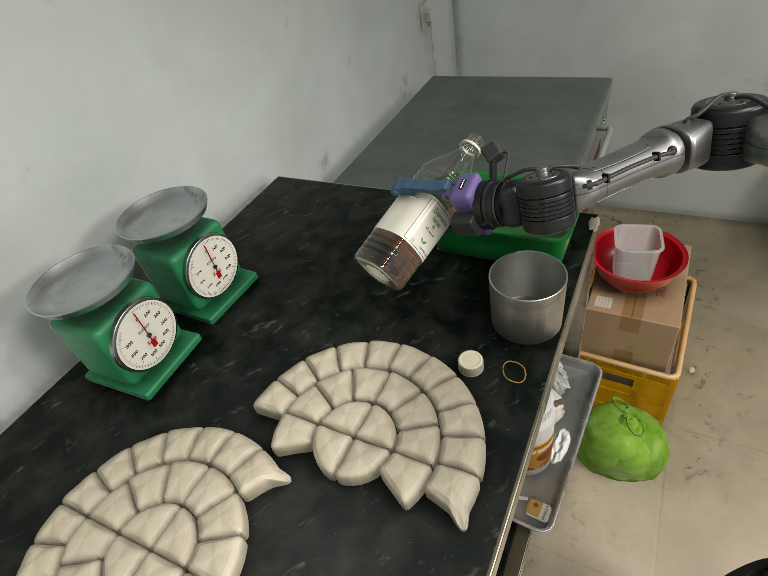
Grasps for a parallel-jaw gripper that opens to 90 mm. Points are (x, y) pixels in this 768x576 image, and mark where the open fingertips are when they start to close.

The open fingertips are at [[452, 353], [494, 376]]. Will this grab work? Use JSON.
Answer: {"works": true}

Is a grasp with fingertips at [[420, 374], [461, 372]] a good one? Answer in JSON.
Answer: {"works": false, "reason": "finger_hits_object"}

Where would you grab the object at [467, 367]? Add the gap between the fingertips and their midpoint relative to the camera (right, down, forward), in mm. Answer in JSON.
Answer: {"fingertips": [[451, 367], [491, 365]], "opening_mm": 58, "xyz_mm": [126, 113, 723]}

